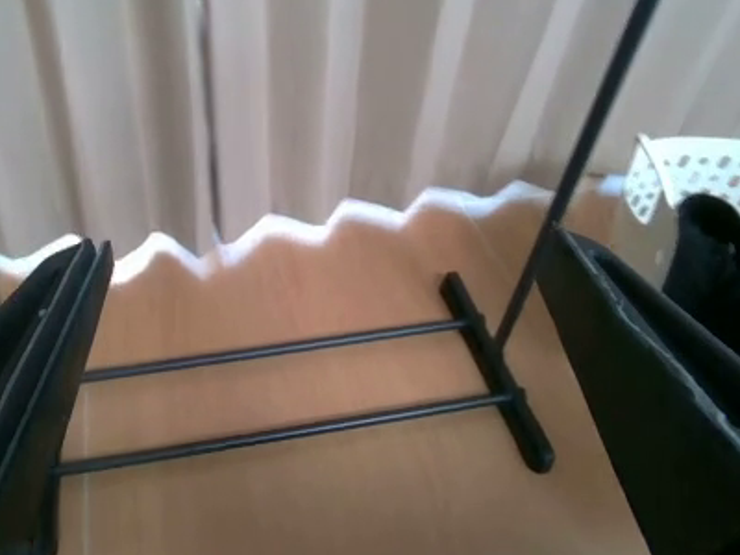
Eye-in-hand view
Query: What's the extra depth of the spot at pixel [520, 328] beyond the spot at pixel [102, 49]?
Result: Estimated 31.0 centimeters.
Query: Is the spot at pixel [480, 76] set back farther from the camera than the spot at pixel [733, 95]?
Result: No
Query: Which is further off, the spot at pixel [156, 171] or the spot at pixel [550, 178]?
Result: The spot at pixel [550, 178], it's more distant.
Query: So how far away from us is the spot at pixel [267, 71] in this picture?
Result: Its depth is about 102.5 centimeters.
